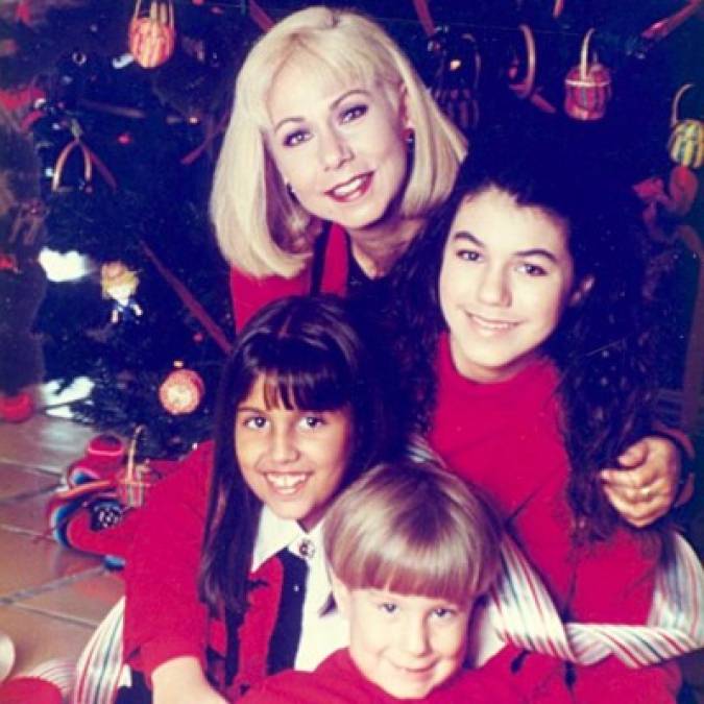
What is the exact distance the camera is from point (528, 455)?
3.27 feet

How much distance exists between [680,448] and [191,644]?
503 millimetres

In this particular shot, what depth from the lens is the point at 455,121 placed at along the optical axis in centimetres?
97

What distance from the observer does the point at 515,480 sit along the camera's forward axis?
100 centimetres

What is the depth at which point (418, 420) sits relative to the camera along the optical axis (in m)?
1.02

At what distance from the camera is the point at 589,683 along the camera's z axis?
1046 mm

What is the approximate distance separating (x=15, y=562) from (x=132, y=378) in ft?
1.13

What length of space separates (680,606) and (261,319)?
48 centimetres

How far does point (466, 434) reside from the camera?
1.01m

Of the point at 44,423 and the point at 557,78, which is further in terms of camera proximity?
the point at 44,423

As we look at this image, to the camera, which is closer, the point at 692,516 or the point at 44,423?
the point at 692,516

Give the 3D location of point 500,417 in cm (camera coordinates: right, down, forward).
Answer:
(14, 6, 100)

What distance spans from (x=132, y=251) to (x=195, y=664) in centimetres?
41

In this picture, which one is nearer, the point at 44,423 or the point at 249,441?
the point at 249,441

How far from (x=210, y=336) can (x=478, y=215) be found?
322 mm

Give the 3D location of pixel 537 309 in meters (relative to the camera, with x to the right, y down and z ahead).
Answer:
(0.16, -0.04, 0.95)

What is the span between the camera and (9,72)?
1.12m

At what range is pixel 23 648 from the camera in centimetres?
131

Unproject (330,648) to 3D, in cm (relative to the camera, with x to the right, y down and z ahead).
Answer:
(-2, 28, 103)

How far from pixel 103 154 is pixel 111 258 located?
0.10 meters

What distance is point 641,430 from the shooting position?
983mm
